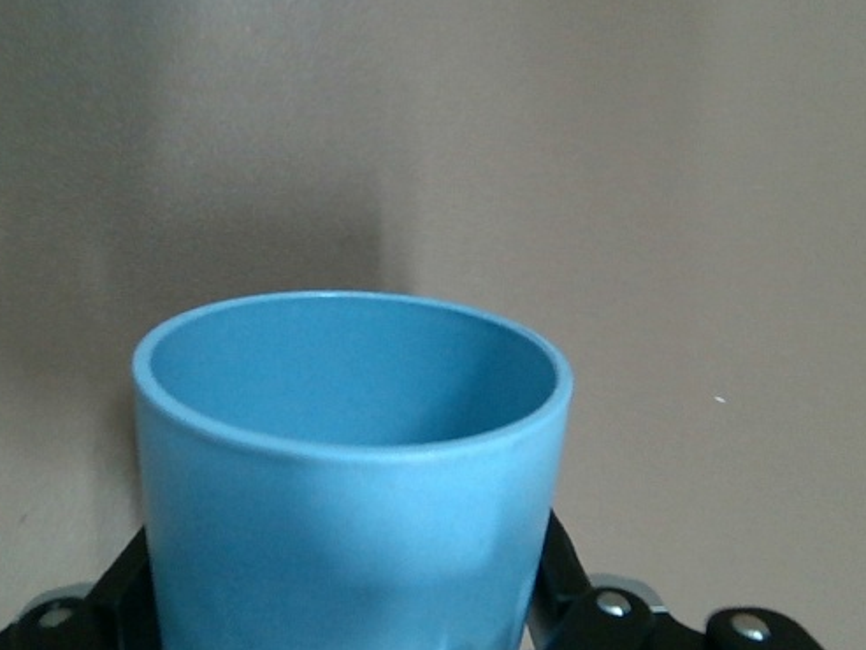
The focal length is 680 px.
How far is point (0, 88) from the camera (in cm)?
16.4
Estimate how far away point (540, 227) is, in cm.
21.2
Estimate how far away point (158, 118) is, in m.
0.175
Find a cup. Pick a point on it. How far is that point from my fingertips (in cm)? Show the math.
Where the fingertips would meet: pixel (354, 541), depth ≈ 16.4 cm
Cup: pixel (346, 529), depth ≈ 10.0 cm
Forward = object depth - fingertip depth = 10.0 - 16.4 = -6.4 cm
Right of the fingertips ≈ 0.3 cm
Down from the fingertips ≈ -2.5 cm
Straight-line distance = √(forward² + right² + down²) = √((-6.4)² + 0.3² + (-2.5)²) = 6.9 cm
